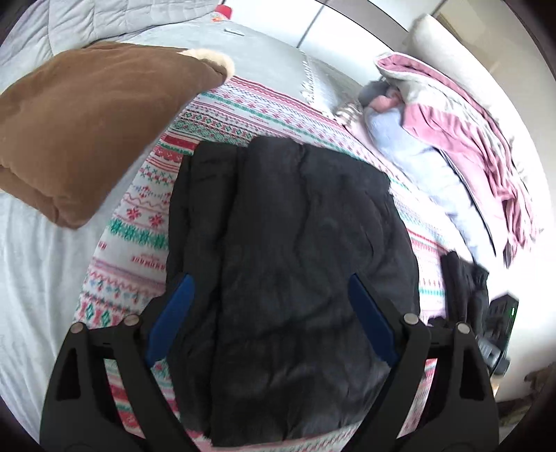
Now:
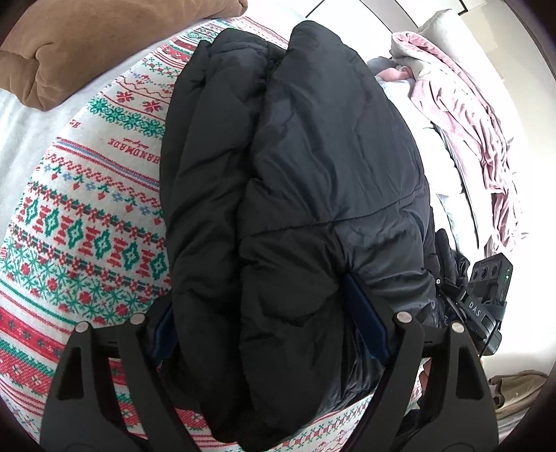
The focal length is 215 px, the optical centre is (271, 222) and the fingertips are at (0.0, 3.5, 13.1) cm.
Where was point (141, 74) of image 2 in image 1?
[142, 185]
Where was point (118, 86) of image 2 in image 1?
[126, 204]
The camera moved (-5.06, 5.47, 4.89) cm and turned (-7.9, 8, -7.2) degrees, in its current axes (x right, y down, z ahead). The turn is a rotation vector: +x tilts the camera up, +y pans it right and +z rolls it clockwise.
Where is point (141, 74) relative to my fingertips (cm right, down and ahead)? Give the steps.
Same point in image 1: (142, 185)
Lens distortion: too large to triangulate
Depth by eye: about 14.9 cm
Right of the camera: about -13.2 cm
Down from the camera: about -15.0 cm
From the fingertips = (right, down, depth) - fingertips = (-13.2, -15.0, 14.9) - (0.0, 3.5, 13.1) = (-13.2, -18.5, 1.8) cm
Between the fingers? no
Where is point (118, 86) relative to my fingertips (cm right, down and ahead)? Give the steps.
Same point in image 1: (126, 204)
Lens distortion: too large to triangulate
Depth by eye: about 13.0 cm
Right of the camera: about -14.2 cm
Down from the camera: about -12.6 cm
From the fingertips = (right, down, depth) - fingertips = (-14.2, -12.6, 13.0) - (0.0, 3.5, 13.1) = (-14.2, -16.1, -0.1) cm
Between the fingers? no
